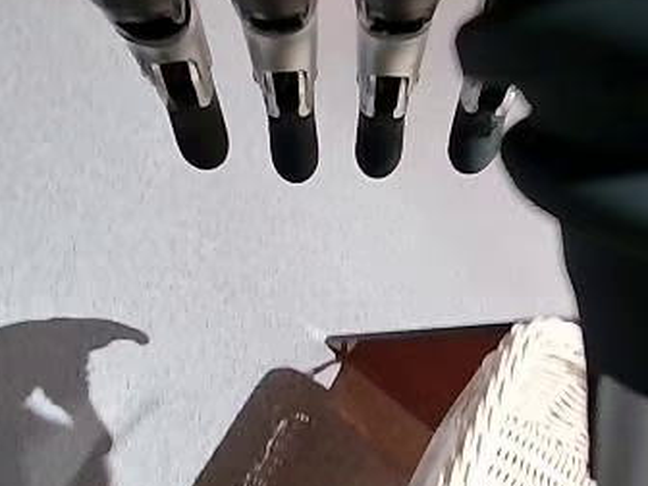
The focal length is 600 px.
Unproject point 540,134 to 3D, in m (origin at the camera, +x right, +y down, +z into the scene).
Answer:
(0.024, -0.012, 0.069)

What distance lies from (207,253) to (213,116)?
47.0cm

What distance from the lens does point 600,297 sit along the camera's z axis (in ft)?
0.238

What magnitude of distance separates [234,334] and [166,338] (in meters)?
0.070

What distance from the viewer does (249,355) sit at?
60.9 centimetres

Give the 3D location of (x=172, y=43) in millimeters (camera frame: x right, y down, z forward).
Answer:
(-32, -42, 135)

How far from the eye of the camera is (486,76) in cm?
7.3

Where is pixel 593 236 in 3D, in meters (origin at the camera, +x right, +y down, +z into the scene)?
(0.029, 0.000, 0.067)

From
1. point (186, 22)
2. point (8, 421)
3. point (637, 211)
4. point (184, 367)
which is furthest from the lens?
point (184, 367)

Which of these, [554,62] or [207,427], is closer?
[554,62]

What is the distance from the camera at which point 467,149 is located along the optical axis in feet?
0.577

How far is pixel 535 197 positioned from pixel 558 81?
0.046ft

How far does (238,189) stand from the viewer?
0.665m

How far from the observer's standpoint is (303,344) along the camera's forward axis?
0.647m

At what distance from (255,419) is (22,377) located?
0.221 metres

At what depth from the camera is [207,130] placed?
0.165 meters

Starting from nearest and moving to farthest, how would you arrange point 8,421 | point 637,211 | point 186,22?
point 637,211 < point 186,22 < point 8,421

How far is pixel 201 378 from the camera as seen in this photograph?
57.7 centimetres

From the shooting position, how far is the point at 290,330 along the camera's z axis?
64.2cm

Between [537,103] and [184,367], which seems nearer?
[537,103]

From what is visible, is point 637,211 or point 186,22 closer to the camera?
point 637,211

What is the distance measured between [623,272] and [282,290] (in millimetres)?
591

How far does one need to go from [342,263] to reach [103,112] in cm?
29.8
